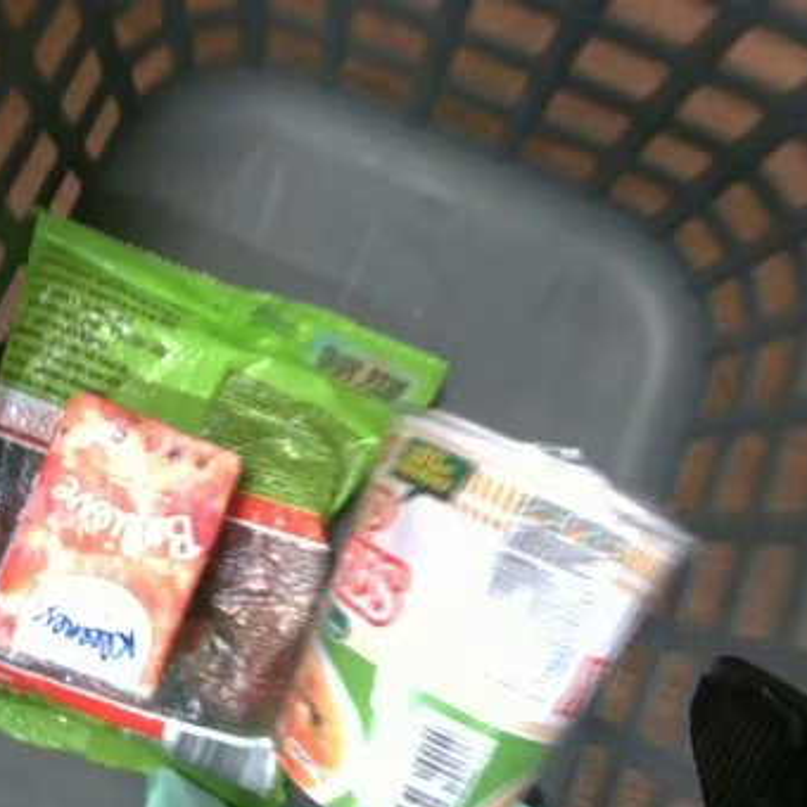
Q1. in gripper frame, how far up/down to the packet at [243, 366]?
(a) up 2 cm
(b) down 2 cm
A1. (b)

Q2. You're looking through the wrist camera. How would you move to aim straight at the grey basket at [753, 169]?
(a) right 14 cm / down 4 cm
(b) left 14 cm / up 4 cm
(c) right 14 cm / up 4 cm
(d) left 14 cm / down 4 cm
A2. (c)

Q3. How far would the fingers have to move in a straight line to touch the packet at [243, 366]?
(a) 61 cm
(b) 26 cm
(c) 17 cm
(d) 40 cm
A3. (c)

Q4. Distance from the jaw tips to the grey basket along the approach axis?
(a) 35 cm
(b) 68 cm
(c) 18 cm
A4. (c)

